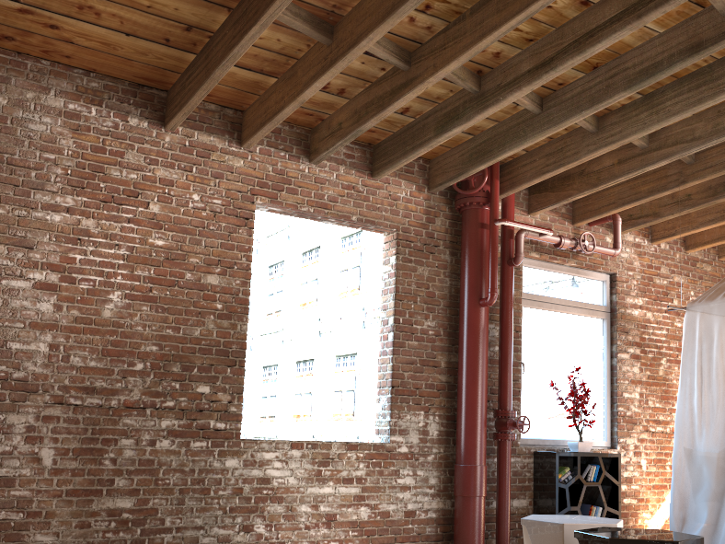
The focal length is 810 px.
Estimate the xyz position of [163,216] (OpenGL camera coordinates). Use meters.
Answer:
(-1.42, 0.39, -5.96)

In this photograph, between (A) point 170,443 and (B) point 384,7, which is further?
(A) point 170,443

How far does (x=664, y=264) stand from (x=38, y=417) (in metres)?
6.43

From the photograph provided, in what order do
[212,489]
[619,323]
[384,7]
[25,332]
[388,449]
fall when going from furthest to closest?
1. [619,323]
2. [388,449]
3. [212,489]
4. [25,332]
5. [384,7]

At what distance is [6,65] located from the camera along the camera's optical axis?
5600 millimetres

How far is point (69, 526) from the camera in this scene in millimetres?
5307

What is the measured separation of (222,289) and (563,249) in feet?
11.7

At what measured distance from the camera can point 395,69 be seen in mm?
5622

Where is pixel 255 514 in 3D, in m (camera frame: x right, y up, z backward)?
(-0.78, -1.78, -5.94)

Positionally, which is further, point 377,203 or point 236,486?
point 377,203

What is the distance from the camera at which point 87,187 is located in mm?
5729

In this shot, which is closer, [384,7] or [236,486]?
[384,7]

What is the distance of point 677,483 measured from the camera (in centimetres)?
645

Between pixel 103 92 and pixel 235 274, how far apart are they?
1.56 m

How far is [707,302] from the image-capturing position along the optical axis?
21.6 feet

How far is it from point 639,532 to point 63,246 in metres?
4.05

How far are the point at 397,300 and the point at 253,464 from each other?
6.01 ft

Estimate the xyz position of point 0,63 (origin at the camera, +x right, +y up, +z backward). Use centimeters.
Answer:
(-237, 136, -558)

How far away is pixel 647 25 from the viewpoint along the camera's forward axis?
5.04m

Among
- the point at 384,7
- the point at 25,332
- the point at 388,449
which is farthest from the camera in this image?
the point at 388,449

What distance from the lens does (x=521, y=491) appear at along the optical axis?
7216mm

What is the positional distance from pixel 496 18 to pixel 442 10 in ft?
1.40

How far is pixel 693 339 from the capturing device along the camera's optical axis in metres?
6.60
